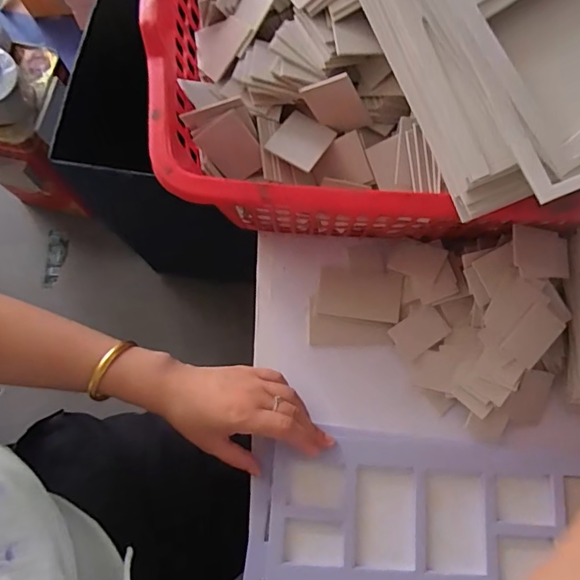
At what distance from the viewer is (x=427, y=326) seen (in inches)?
18.81

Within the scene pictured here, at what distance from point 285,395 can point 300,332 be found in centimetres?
8.3

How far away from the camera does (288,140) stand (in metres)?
0.418

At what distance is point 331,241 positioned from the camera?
518 mm

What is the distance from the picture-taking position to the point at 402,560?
41.5cm

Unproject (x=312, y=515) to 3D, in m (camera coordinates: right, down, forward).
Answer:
(0.022, 0.212, 0.432)

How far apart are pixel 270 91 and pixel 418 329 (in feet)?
0.862

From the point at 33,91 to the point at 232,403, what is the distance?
957 millimetres

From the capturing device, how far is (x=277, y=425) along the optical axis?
1.353ft

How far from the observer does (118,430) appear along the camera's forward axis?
54.2cm

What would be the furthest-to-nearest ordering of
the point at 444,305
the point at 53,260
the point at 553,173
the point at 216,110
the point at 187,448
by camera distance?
1. the point at 53,260
2. the point at 187,448
3. the point at 444,305
4. the point at 216,110
5. the point at 553,173

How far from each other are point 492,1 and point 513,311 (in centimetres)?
24.6

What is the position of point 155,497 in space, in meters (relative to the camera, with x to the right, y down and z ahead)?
(-0.141, 0.220, 0.498)

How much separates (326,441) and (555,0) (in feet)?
1.240

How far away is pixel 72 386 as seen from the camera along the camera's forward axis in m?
0.439

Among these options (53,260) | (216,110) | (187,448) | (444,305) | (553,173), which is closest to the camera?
(553,173)

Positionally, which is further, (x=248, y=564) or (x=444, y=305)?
(x=444, y=305)

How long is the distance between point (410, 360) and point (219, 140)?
0.276 metres

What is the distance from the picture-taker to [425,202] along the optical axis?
1.171 ft

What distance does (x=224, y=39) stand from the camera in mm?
451

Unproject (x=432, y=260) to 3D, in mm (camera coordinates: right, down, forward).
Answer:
(147, -29, 484)

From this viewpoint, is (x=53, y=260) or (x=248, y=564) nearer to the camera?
(x=248, y=564)

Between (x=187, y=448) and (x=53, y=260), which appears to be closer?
(x=187, y=448)
